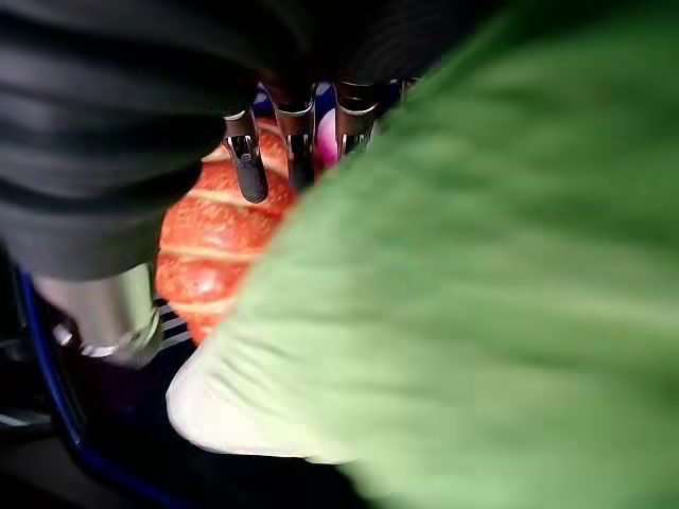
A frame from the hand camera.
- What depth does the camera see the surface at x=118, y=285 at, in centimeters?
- 7.8 cm
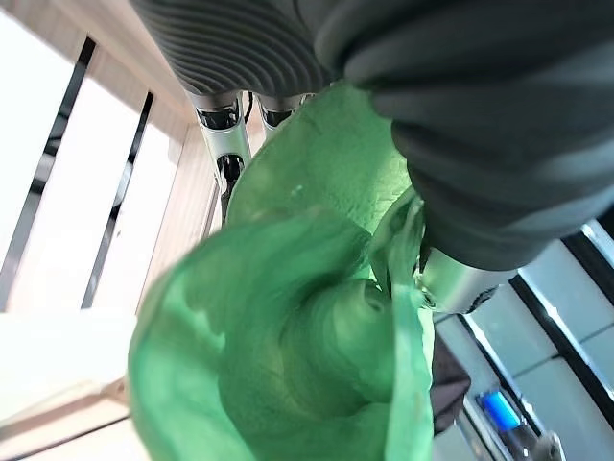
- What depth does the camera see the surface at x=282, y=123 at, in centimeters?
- 9.9 cm
